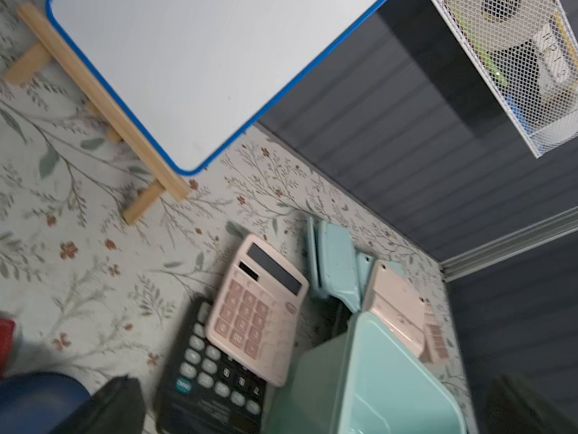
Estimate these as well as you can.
The axial distance from the jaws to the black calculator is 7 inches.
The axial distance from the jaws to the wooden easel seen at (51, 47) is 12 inches.
In the end effector frame, the vertical misalignment between the approach axis and the black calculator is 10 inches down.
As shown by the wrist cam, the gripper reaches the wooden easel seen at (51, 47) in aim by moving up.
From the hand's current position, the wooden easel seen at (51, 47) is to the left.
